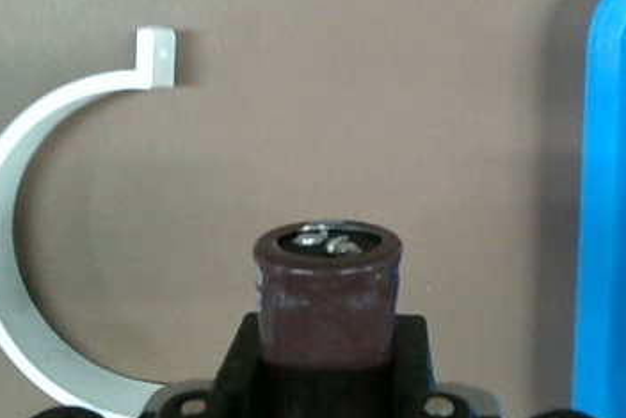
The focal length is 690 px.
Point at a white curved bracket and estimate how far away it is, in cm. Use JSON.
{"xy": [75, 381], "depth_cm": 32.1}
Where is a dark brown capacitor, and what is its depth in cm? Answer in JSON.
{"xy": [328, 274], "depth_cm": 12.7}
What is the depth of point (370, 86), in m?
0.31
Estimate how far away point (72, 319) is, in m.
0.34
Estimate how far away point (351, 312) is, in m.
0.13
